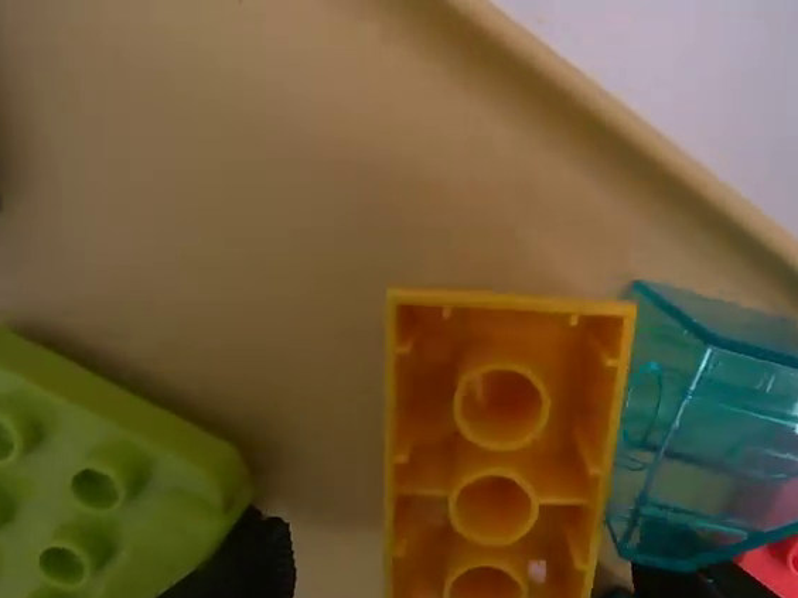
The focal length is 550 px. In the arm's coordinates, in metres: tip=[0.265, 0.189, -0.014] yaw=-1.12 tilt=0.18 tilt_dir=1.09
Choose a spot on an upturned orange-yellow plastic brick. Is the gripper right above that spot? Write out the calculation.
Upturned orange-yellow plastic brick: at (494, 436)
Going straight down, the gripper lands at: (462, 545)
Error right in the image: about 0.006 m
Error up in the image: about 0.028 m
Image right, in the arm's axes = (cos(yaw), sin(yaw)) = (cos(-1.12), sin(-1.12)) = (0.436, -0.900)
Image up, in the arm's axes = (-sin(yaw), cos(yaw)) = (0.900, 0.436)
Move = error right * image right + error up * image up = 0.006 * (0.436, -0.900) + 0.028 * (0.900, 0.436) = (0.028, 0.007) m
New position = tip + move = (0.265, 0.189) + (0.028, 0.007) = (0.293, 0.196) m
Distance to move = sqrt(0.028^2 + 0.007^2) = 0.029 m
Lined up (within 0.02 m)? 0.029 >= 0.02, so no
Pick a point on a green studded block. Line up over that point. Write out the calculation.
Green studded block: at (150, 438)
Going straight down, the gripper lands at: (462, 545)
Error right in the image: about -0.047 m
Error up in the image: about 0.023 m
Image right, in the arm's axes = (cos(yaw), sin(yaw)) = (cos(-1.12), sin(-1.12)) = (0.436, -0.900)
Image up, in the arm's axes = (-sin(yaw), cos(yaw)) = (0.900, 0.436)
Move = error right * image right + error up * image up = -0.047 * (0.436, -0.900) + 0.023 * (0.900, 0.436) = (0.000, 0.052) m
New position = tip + move = (0.265, 0.189) + (0.000, 0.052) = (0.265, 0.241) m
Distance to move = sqrt(0.000^2 + 0.052^2) = 0.052 m
Lined up before moving (within 0.02 m)? 0.052 >= 0.02, so no
